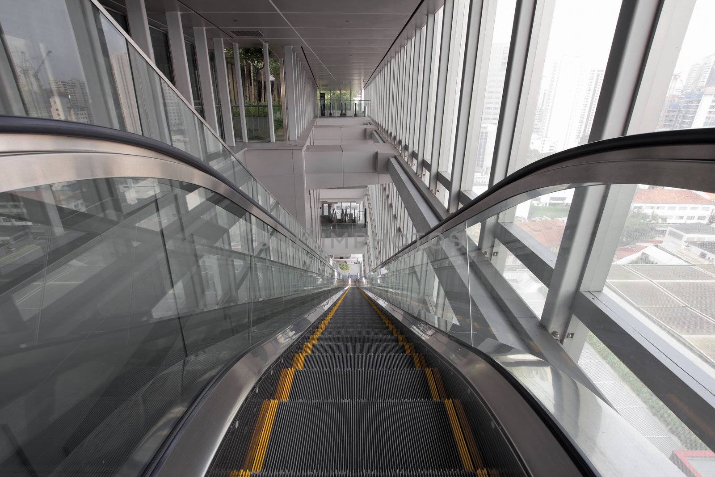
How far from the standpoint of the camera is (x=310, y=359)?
2.87 meters

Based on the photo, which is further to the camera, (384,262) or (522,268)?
(384,262)

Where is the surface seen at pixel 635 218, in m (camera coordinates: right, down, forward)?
(1.15, -0.08, 1.51)

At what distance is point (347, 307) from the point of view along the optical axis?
27.5ft

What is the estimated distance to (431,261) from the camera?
385cm

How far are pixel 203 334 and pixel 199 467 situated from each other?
3.76 ft

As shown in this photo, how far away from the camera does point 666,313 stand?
4.17 ft

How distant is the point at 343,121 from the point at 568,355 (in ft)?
95.1

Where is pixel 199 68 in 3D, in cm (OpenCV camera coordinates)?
(-476, -515, 1108)

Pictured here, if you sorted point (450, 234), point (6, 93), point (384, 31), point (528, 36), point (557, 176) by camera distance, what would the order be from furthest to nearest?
point (384, 31) → point (528, 36) → point (450, 234) → point (6, 93) → point (557, 176)

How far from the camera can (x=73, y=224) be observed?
4.25ft

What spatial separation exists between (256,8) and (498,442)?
991cm

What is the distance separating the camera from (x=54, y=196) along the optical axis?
3.72ft

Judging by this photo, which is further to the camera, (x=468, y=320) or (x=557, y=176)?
(x=468, y=320)

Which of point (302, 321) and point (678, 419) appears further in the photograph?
point (302, 321)

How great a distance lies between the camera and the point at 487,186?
5.93 meters

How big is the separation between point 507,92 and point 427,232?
2293 millimetres

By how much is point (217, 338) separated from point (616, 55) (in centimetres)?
351

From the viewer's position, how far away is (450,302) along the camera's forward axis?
304cm

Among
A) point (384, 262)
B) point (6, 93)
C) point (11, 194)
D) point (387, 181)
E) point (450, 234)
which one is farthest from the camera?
point (387, 181)

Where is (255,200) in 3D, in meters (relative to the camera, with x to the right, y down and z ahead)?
(-0.84, -0.31, 3.00)

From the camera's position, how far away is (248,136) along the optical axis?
1348 cm

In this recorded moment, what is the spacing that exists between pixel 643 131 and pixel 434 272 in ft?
7.00
